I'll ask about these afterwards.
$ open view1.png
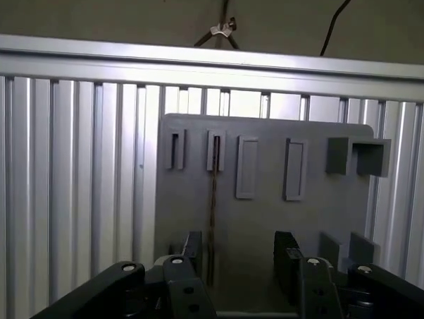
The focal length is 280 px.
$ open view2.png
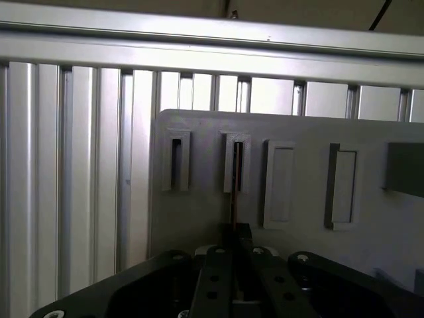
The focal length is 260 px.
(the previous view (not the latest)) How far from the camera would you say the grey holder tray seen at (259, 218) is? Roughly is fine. 27 cm
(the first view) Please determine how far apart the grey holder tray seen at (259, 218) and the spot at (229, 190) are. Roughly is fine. 4 cm
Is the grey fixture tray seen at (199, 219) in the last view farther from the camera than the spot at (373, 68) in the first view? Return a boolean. false
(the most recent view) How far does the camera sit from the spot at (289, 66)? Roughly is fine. 18 cm
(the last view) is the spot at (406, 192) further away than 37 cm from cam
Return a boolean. false
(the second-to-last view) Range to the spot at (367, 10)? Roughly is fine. 104 cm
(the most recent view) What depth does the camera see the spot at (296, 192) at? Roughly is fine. 18 cm
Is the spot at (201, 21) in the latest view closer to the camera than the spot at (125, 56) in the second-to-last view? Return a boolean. true
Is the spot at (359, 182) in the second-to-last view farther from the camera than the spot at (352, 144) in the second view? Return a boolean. true
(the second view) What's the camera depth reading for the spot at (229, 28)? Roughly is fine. 18 cm
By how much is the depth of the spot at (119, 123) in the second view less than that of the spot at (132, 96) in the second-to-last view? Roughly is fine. 9 cm
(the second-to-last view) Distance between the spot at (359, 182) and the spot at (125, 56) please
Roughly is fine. 26 cm
